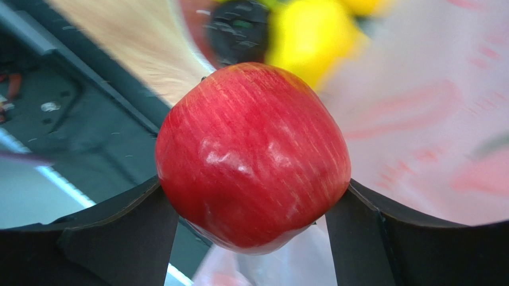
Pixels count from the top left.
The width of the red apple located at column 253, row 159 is 7.2 cm.
